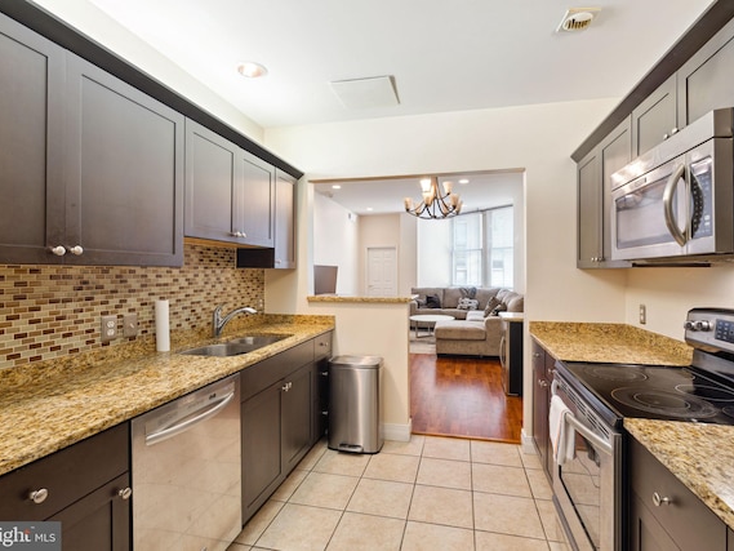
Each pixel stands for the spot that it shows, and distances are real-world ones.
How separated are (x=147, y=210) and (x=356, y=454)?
2.09m

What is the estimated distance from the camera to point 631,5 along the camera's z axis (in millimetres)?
1576

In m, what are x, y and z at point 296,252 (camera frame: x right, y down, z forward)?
(-0.60, -0.20, 3.04)

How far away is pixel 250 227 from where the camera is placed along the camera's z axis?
7.85ft

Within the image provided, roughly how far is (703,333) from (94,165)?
2.53 meters

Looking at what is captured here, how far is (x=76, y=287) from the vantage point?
164 centimetres

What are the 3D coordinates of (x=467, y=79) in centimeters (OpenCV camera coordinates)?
(66, -128, 225)

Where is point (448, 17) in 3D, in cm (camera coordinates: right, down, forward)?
(41, -127, 171)

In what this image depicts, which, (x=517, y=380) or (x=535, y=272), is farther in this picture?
(x=517, y=380)

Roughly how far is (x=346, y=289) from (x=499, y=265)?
11.3 feet

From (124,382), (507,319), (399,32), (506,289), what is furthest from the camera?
(506,289)

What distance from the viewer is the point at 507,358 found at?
3746 mm

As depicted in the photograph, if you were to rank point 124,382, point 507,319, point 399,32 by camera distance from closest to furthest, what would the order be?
point 124,382 → point 399,32 → point 507,319

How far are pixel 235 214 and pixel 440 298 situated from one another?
6101mm

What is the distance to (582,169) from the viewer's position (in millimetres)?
2374

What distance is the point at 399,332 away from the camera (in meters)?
2.85

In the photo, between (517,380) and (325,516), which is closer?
(325,516)

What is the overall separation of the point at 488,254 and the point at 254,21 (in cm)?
687

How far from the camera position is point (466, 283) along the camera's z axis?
8.20m

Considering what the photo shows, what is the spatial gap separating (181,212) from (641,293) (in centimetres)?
278

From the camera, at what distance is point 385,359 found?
9.44 feet

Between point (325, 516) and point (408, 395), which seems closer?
point (325, 516)

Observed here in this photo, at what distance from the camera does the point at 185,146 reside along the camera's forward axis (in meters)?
1.82
